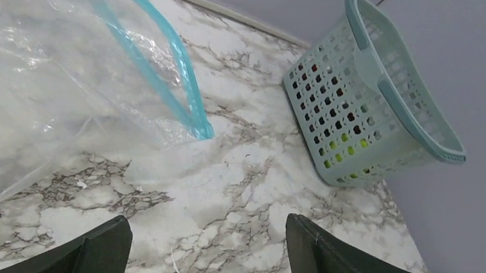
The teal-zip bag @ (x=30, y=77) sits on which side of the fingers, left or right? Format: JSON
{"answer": "left"}

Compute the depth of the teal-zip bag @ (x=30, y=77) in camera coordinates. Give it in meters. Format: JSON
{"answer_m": 0.193}

